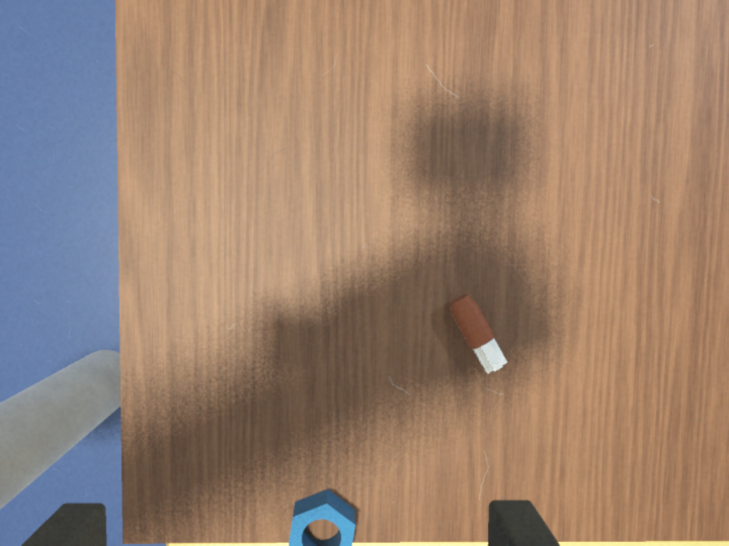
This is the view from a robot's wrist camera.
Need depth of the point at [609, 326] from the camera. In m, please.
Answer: 0.322 m
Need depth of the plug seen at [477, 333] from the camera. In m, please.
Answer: 0.307 m
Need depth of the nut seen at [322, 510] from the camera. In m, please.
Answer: 0.306 m
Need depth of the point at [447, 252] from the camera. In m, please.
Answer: 0.314 m
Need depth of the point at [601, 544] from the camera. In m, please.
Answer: 0.333 m
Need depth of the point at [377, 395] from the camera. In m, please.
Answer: 0.319 m
